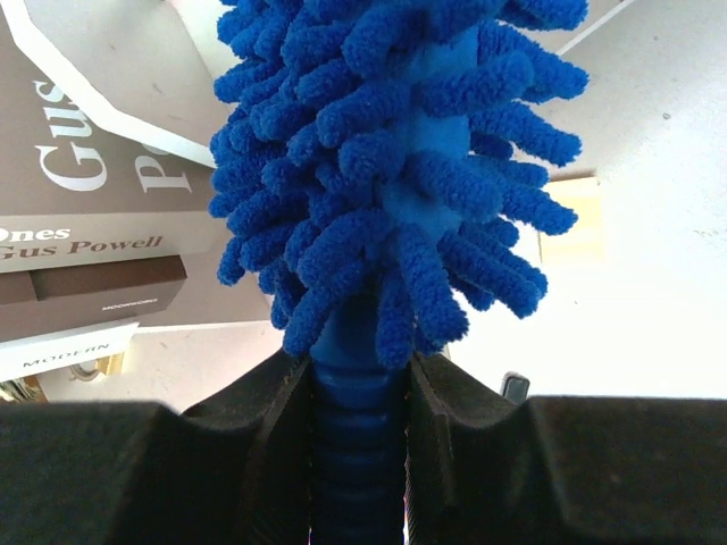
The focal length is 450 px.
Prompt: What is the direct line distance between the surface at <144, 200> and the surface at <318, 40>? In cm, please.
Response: 15.1 centimetres.

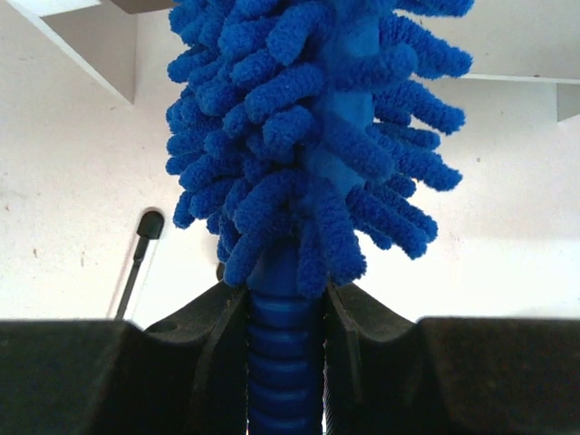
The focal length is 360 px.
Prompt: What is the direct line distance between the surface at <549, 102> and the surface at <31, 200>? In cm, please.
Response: 67.6 centimetres.

